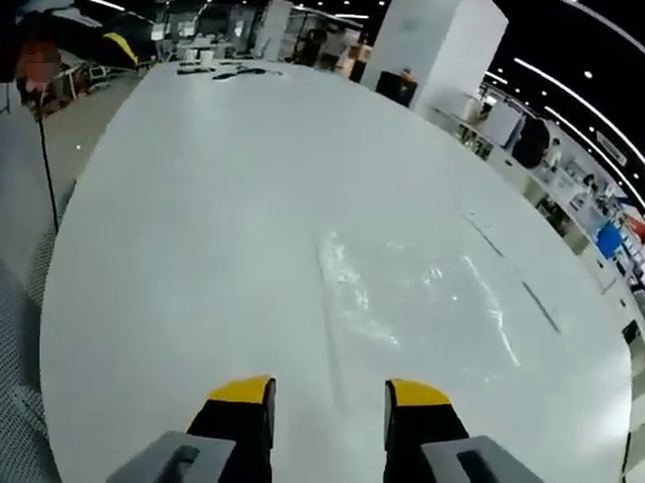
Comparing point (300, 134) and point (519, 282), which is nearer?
point (519, 282)

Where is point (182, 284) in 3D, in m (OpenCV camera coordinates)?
(-0.108, 0.032, 0.176)

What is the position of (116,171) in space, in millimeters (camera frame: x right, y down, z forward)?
(-269, -97, 247)

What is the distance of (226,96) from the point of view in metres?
0.551

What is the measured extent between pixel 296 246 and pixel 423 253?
15.0 cm

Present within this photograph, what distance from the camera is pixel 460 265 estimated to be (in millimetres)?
292

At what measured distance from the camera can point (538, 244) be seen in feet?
1.512

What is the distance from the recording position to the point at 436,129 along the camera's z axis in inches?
37.69

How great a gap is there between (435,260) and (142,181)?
36.2 centimetres

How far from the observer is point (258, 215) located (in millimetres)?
255

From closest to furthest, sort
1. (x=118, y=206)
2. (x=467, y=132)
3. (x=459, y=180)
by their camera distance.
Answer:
(x=118, y=206) → (x=459, y=180) → (x=467, y=132)

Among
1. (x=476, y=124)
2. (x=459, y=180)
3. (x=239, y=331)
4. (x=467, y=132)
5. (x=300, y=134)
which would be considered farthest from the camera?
(x=467, y=132)

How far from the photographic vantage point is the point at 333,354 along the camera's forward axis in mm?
170

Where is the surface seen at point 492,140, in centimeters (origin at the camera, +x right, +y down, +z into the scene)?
(154.1, -96.1, 184.9)

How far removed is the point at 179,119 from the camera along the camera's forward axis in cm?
39.2

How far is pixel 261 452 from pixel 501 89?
7037mm

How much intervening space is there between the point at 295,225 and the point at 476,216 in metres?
0.354

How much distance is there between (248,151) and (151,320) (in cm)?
27.7

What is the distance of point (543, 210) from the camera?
3.208 m

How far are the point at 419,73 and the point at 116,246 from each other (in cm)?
284.7

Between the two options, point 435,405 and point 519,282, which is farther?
point 519,282

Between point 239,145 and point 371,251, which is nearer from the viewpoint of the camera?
point 371,251

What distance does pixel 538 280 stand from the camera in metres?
0.340
